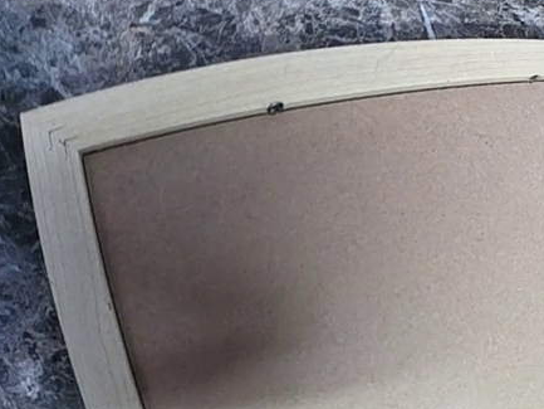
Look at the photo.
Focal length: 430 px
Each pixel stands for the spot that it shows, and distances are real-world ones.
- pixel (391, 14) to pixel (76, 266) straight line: 16.6 centimetres
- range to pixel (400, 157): 15.4 centimetres
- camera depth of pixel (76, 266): 12.4 centimetres
